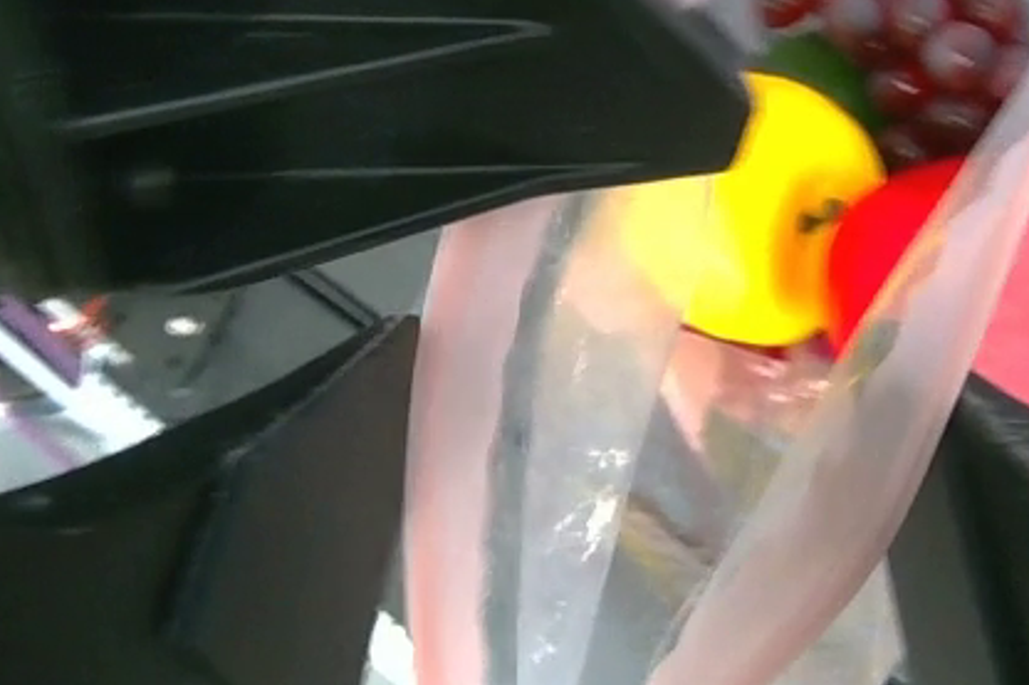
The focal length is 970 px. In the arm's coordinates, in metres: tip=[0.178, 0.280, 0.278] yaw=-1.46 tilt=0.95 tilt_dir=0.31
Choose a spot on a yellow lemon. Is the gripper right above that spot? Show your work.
Yellow lemon: pixel (745, 268)
Spot straight below the gripper: (767, 311)
Offset right in the picture ~ -0.006 m
Offset up in the picture ~ 0.012 m
Picture right, in the arm's axes = (cos(yaw), sin(yaw)) = (cos(-1.46), sin(-1.46)) = (0.111, -0.994)
Picture up, in the arm's axes = (-sin(yaw), cos(yaw)) = (0.994, 0.111)
Move = offset right * picture right + offset up * picture up = -0.006 * (0.111, -0.994) + 0.012 * (0.994, 0.111) = (0.011, 0.007) m
Goal = tip + move = (0.178, 0.280) + (0.011, 0.007) = (0.189, 0.287) m
Length of the move = sqrt(0.011**2 + 0.007**2) = 0.013 m
Lined up (within 0.02 m)? 0.013 < 0.02, so yes
